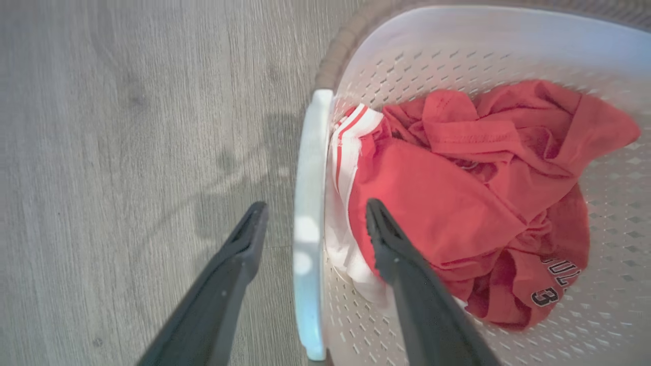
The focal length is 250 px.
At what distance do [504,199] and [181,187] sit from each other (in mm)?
302

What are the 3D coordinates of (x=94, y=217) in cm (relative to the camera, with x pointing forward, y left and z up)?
(24.7, 23.4, -4.2)

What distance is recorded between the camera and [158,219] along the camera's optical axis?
0.824 feet

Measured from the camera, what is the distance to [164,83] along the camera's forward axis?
10.03 inches

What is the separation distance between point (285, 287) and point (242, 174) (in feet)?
0.416

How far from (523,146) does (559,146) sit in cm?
3.2

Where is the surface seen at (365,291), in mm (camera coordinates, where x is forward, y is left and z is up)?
(218, -36, -101)

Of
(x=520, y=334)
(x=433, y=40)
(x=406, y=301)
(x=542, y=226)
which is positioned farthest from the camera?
(x=542, y=226)

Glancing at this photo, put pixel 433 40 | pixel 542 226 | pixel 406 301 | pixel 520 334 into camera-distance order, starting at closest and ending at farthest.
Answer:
pixel 406 301, pixel 433 40, pixel 520 334, pixel 542 226

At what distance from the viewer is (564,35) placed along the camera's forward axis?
5.85 inches

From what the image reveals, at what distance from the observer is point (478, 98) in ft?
0.722

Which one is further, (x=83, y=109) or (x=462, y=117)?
(x=83, y=109)

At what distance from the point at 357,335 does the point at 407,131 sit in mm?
165

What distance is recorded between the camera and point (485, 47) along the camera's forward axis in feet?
0.532

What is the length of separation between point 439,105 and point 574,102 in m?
0.109

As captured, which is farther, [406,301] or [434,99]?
[434,99]

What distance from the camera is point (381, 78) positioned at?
18.2cm

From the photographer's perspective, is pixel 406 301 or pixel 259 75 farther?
pixel 259 75

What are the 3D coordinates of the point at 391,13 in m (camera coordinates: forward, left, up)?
(0.125, -0.034, 0.082)

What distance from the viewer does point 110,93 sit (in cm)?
25.1

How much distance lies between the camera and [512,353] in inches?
6.97

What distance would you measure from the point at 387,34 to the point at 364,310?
0.199 m

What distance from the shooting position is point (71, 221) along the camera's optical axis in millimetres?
245
